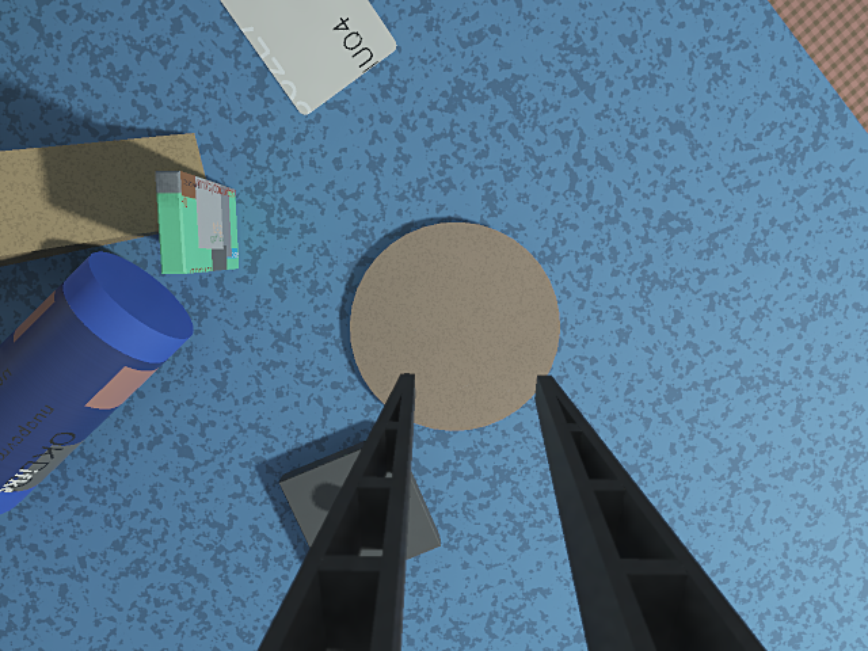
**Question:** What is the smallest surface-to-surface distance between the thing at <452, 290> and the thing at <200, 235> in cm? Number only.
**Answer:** 6

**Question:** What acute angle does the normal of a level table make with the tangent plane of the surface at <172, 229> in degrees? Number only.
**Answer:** 90

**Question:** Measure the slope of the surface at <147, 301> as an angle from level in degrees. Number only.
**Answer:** 90

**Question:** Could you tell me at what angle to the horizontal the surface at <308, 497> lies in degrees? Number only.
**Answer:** 0

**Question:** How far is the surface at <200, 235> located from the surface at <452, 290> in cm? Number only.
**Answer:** 11

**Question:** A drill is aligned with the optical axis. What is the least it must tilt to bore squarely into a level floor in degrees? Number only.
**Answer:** 8

